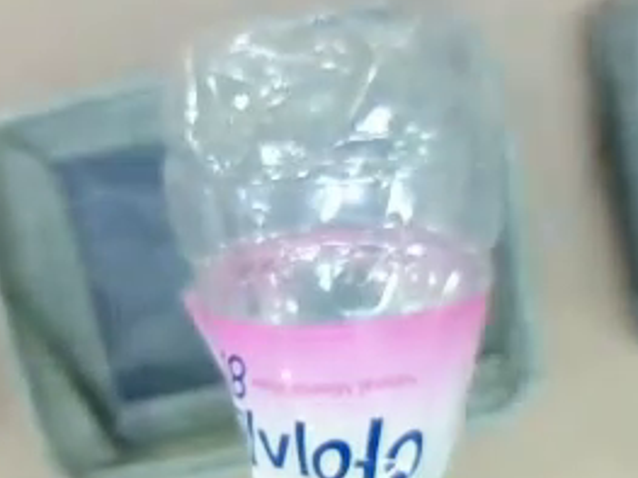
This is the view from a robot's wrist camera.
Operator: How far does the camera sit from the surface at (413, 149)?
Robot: 10.2 centimetres
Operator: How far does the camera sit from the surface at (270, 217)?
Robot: 10.4 centimetres
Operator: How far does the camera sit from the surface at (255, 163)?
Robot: 10.4 centimetres
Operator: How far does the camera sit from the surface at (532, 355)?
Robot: 47.7 centimetres
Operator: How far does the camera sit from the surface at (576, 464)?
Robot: 56.9 centimetres
